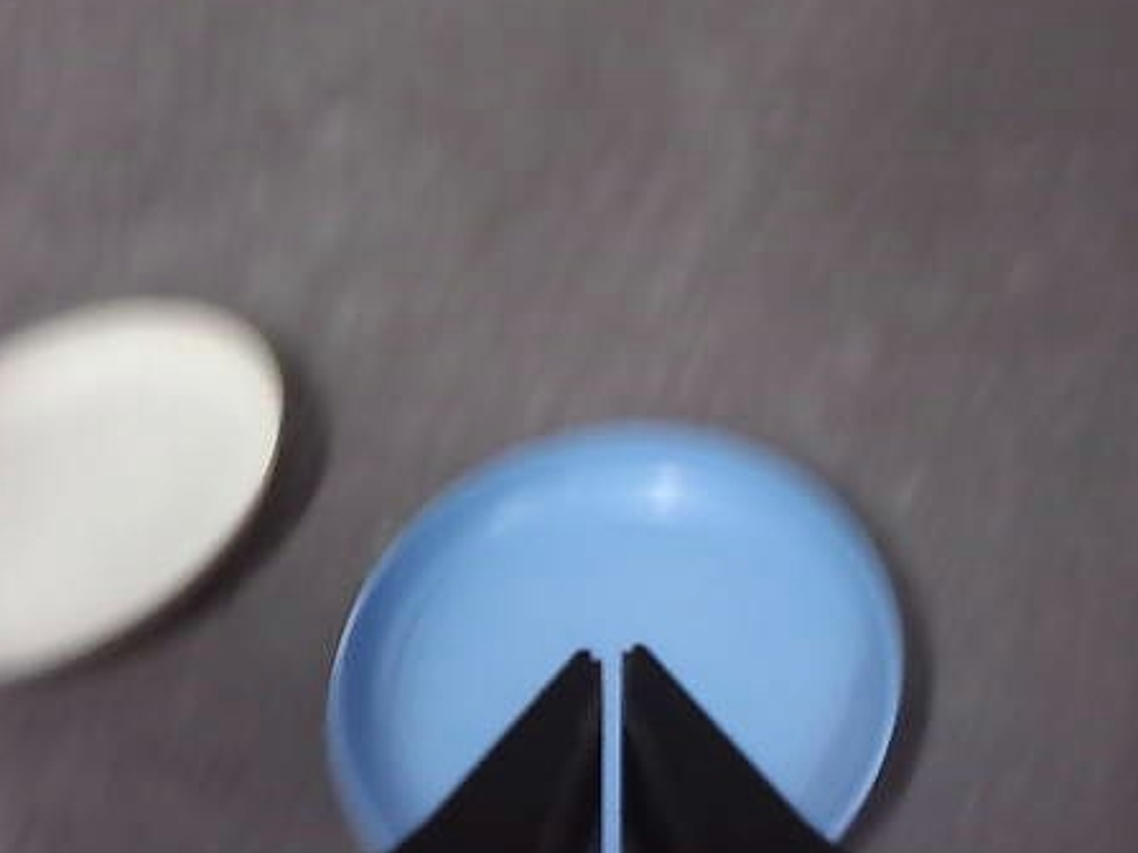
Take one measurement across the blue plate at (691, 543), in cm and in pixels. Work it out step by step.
Actual size ≈ 19.9 cm
Opposite edges: (343, 646), (897, 624)
Apparent size = sqrt((897 - 343)^2 + (646 - 624)^2) = 554 px
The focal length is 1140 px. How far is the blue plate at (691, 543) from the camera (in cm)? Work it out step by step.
Distance from the camera = focal length * actual size / apparent size = 1140 * 19.9 / 554 = 40.9 cm
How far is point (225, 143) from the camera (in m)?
0.70
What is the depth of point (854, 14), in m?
0.68
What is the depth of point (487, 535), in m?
0.46
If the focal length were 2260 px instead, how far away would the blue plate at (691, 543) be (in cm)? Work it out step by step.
Distance from the camera = focal length * actual size / apparent size = 2260 * 19.9 / 554 = 81.2 cm
